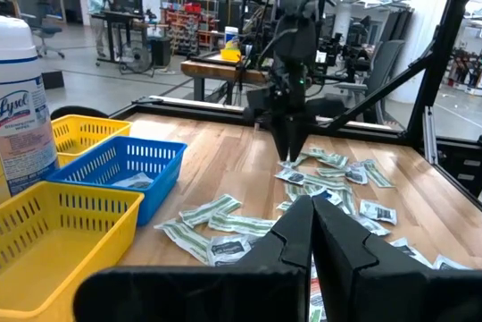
Nudging the blue bin at (128, 156) so it sits nearer the image's vertical centre line means moving it which way, left or right?
Answer:
right
Does the left half of the photo contain more or less of the blue bin at (128, 156) than the right half?
Answer:
more
